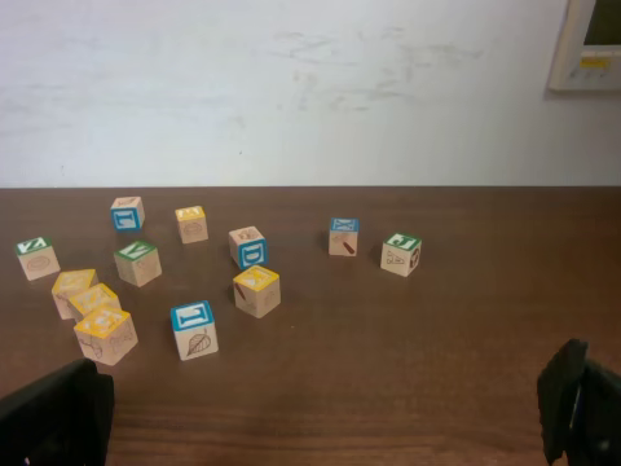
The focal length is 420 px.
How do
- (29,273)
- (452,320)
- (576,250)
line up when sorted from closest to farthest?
(452,320), (29,273), (576,250)

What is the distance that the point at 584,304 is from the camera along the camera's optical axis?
388 mm

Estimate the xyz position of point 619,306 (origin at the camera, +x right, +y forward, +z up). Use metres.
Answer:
(0.284, 0.386, -0.067)

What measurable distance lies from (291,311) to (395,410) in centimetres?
12.9

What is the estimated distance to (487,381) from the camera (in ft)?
1.018

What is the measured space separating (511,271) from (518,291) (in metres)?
0.036

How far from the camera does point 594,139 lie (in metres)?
0.600

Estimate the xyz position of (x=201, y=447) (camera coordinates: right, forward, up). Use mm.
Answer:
(-69, 264, -135)

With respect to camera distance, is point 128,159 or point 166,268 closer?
point 166,268

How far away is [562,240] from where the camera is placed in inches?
19.42

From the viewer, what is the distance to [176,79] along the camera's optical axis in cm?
55.0

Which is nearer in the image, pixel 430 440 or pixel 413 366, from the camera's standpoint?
pixel 430 440

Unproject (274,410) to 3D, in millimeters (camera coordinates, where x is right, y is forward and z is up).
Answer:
(-25, 288, -122)

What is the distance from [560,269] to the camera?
0.439 m

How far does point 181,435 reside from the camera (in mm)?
271

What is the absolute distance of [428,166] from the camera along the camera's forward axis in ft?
2.031

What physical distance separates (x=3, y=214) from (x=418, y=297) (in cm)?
53.5

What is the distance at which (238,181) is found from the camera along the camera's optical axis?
62.6cm

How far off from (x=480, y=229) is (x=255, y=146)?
1.055ft

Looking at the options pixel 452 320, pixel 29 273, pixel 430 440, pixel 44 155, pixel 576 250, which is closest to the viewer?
pixel 430 440

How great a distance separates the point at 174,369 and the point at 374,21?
0.456 metres

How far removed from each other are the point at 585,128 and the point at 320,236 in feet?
1.371

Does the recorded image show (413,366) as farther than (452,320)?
No
